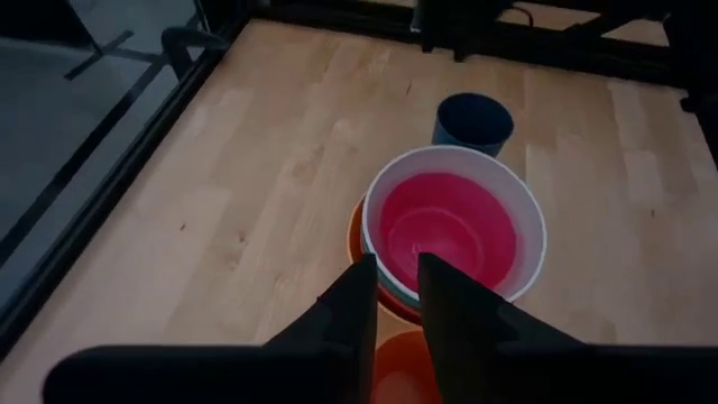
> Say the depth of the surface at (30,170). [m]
1.560 meters, roughly.
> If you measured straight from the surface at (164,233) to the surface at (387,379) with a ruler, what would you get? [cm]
I'd say 32.0 centimeters.
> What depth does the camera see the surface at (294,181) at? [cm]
It's roughly 53.3 centimeters from the lens.
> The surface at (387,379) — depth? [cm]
About 35.3 centimeters from the camera.
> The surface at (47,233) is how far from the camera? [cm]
139.1 centimeters or so.
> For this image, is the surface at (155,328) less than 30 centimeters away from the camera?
no
